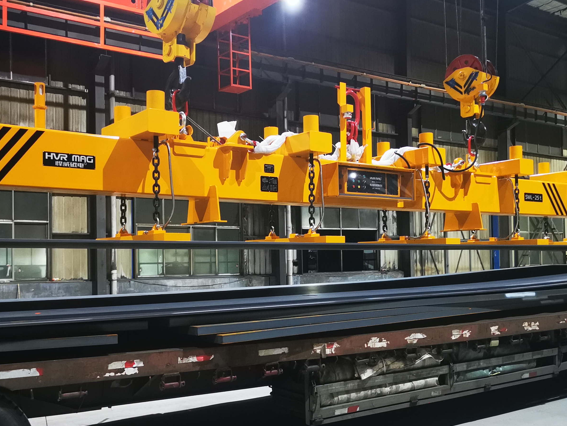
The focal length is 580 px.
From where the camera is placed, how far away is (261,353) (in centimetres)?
331

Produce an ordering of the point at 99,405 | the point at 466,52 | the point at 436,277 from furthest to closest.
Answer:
1. the point at 466,52
2. the point at 436,277
3. the point at 99,405

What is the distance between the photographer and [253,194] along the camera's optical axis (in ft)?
16.7

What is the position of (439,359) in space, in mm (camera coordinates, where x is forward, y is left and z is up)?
(4259, -1139, -1069)

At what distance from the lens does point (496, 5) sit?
19141mm

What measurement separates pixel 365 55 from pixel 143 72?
657cm

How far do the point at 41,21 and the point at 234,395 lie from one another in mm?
7682

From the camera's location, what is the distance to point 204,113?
504 inches

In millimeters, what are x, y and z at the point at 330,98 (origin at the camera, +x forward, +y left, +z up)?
(14972, -1170, 2880)

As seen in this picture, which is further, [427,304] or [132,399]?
[427,304]

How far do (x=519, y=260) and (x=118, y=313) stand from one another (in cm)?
1809

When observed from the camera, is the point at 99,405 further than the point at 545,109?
No

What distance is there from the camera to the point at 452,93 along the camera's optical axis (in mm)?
7122

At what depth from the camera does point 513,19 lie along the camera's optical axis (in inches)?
769

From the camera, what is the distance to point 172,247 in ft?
12.8

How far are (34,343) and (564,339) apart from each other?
4604 millimetres

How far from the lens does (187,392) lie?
3.36 metres

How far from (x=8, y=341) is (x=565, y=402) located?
4.74 meters

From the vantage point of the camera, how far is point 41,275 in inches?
409

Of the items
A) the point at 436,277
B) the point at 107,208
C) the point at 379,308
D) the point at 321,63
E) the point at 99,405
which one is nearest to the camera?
the point at 99,405

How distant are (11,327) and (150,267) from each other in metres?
9.12

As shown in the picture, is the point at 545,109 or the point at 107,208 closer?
the point at 107,208

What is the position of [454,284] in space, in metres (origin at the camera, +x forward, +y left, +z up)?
(6.14, -1.79, -0.76)
